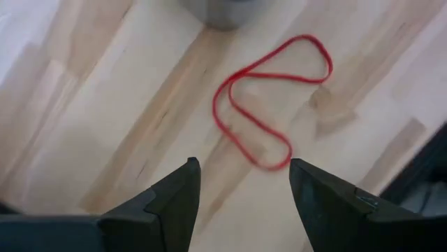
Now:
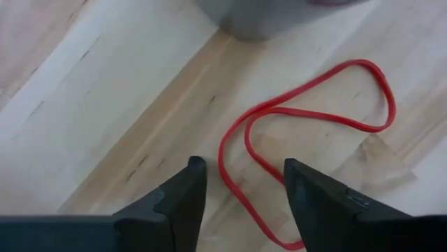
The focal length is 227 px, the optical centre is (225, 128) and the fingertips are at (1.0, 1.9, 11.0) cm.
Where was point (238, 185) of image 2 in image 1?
[228, 129]
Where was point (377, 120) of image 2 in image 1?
[321, 75]
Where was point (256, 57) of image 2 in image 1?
[231, 41]
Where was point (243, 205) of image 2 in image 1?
[232, 142]
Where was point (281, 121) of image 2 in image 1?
[253, 82]
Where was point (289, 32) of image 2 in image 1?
[252, 20]
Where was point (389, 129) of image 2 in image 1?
[331, 82]
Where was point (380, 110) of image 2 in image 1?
[324, 69]
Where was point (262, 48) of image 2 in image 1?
[235, 35]
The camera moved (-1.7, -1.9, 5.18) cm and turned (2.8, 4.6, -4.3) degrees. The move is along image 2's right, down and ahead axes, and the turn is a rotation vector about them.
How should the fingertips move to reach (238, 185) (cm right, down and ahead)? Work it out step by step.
Same point in image 1: (228, 129)
Lens distortion: small
With the camera's turn undone = (228, 129) rotated by (-2.8, -4.6, 4.3) degrees = (209, 140)
Shift in y = 140 - 185 = -45 px
Pixels from centre = 140 - 128 = 12 px
Depth = (focal length × move down - pixels from centre × move ahead) / shift = (227 × (-1.9) - 12 × 5.18) / (-45) = (-431.3 - 62.16) / (-45) = -493.46 / (-45) = 11.0 cm
Right of the camera = (x - centre x) × depth / focal length = (238 - 225) × 11.0 / 227 = 0.6 cm
Down from the camera = (y - centre y) × depth / focal length = (185 - 128) × 11.0 / 227 = 2.8 cm
From the fingertips = (right, down, depth) - fingertips = (0.6, 2.8, 11.0) - (1.0, 1.9, 11.0) = (-0.4, 0.9, 0.0) cm
Between the fingers? yes
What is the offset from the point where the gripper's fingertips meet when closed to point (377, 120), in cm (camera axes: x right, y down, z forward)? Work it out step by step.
Same point in image 1: (321, 75)
Lens distortion: small
With the camera's turn undone = (321, 75) rotated by (-2.8, -4.6, 4.3) degrees = (303, 94)
Shift in x = 303 - 377 = -74 px
Pixels from centre = 303 - 225 = 78 px
Depth = (focal length × move right - pixels from centre × move ahead) / shift = (227 × (-1.7) - 78 × 5.18) / (-74) = (-385.9 - 404.04) / (-74) = -789.94 / (-74) = 10.7 cm
Right of the camera = (x - centre x) × depth / focal length = (377 - 225) × 10.7 / 227 = 7.2 cm
Down from the camera = (y - centre y) × depth / focal length = (120 - 128) × 10.7 / 227 = -0.4 cm
From the fingertips = (right, down, depth) - fingertips = (7.2, -0.4, 10.7) - (1.0, 1.9, 11.0) = (6.2, -2.3, -0.3) cm
Between the fingers? no
